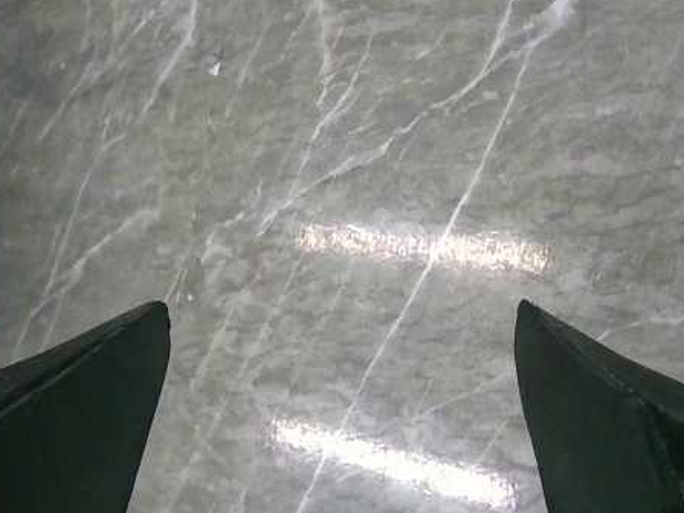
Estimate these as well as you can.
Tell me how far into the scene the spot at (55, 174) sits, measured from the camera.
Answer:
I'd estimate 49.6 centimetres.
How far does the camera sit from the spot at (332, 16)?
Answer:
It's about 37.3 centimetres away.
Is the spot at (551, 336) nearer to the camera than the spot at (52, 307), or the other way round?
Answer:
That would be the spot at (551, 336).
